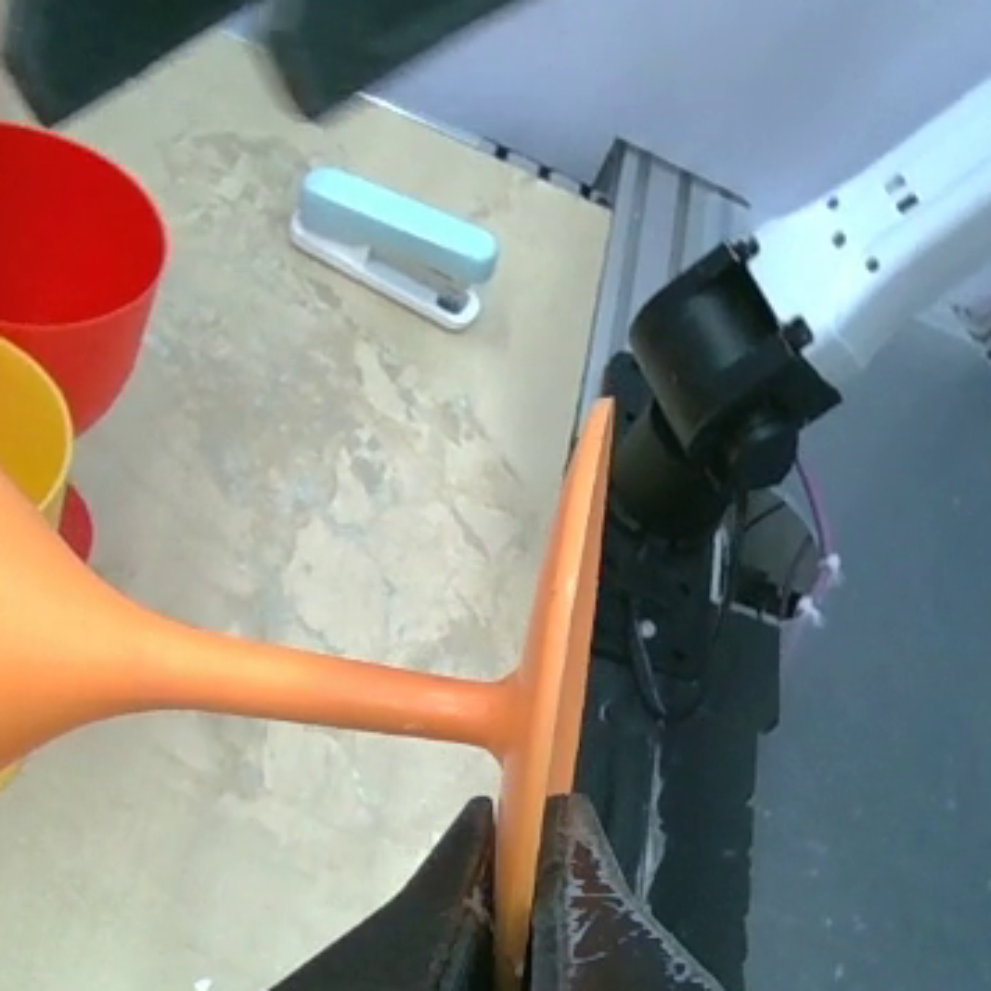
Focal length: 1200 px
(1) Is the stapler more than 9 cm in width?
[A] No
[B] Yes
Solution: A
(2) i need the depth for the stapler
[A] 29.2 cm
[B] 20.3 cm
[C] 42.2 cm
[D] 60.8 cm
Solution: D
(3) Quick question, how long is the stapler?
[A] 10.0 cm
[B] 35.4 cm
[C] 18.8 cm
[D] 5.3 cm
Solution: A
